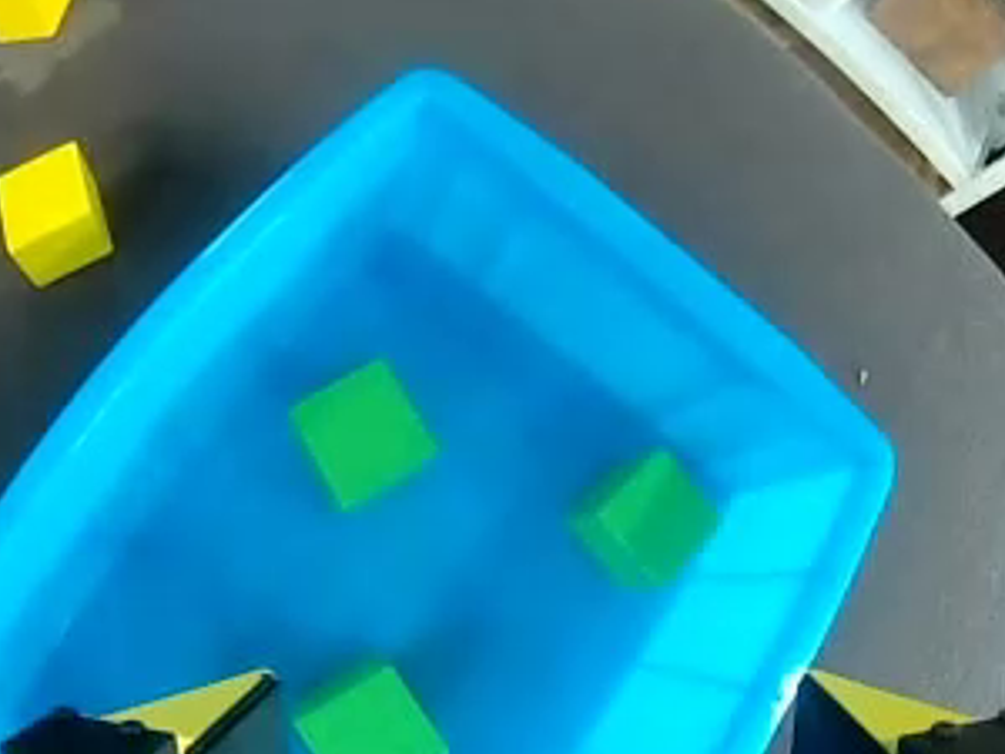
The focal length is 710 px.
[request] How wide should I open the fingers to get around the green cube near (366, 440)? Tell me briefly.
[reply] Maybe 2.9 cm.
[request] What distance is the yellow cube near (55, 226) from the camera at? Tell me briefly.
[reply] About 16.2 cm.
